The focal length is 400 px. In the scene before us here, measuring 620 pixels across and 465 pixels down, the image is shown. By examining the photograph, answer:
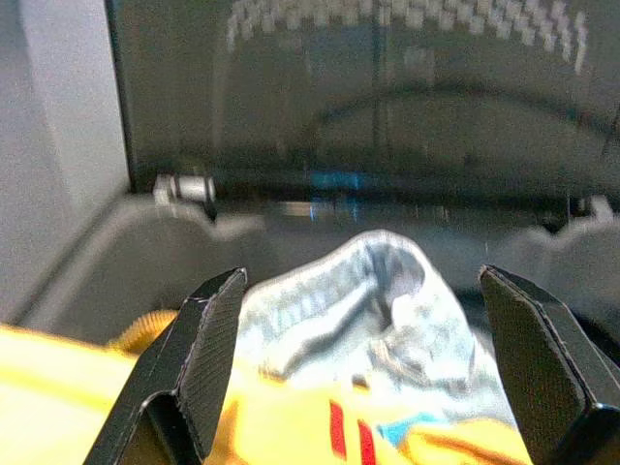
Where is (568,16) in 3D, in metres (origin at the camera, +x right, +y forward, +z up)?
(0.187, 0.287, 0.156)

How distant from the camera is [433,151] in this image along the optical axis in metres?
0.33

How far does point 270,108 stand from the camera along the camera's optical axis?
0.31 metres

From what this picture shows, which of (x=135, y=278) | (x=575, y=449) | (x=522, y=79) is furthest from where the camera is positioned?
(x=522, y=79)

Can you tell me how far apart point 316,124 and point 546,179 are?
0.21 m

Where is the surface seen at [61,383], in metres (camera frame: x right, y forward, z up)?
(-0.096, 0.149, -0.059)

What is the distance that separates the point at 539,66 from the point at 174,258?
315 mm

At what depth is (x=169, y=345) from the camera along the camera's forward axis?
2.90 inches

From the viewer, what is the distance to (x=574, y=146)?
0.33 m

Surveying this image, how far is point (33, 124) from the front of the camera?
0.41m

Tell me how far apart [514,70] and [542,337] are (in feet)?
0.96

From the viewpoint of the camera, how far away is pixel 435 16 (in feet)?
0.93

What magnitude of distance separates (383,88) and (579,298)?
9.65 inches

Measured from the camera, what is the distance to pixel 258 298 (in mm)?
268

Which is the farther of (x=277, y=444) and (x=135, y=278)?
(x=135, y=278)

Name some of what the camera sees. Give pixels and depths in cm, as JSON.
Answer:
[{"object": "grey-blue garment", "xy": [377, 301], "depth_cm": 30.3}]

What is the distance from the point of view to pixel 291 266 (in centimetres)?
31.5

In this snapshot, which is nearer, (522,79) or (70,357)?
(70,357)
